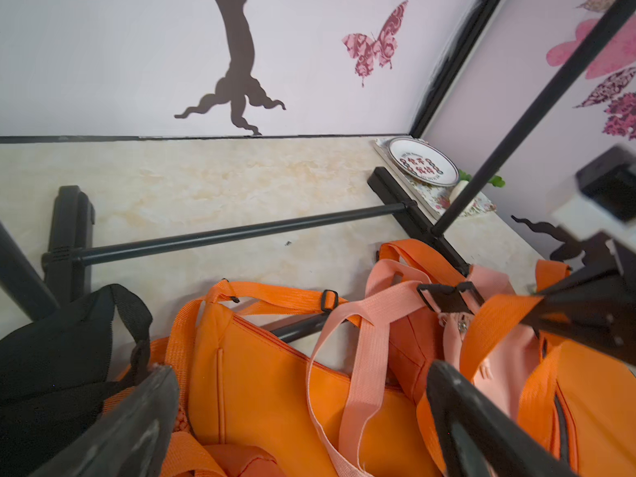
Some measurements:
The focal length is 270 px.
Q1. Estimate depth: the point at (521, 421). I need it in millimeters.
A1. Close to 295 millimeters.

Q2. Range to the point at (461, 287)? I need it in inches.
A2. It's about 11.9 inches away.

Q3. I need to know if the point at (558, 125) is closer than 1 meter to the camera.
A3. yes

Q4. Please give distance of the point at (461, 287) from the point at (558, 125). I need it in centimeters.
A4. The distance is about 62.4 centimeters.

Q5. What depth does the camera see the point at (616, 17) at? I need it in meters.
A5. Roughly 0.308 meters.

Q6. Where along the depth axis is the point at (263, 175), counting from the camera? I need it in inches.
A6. Approximately 21.3 inches.

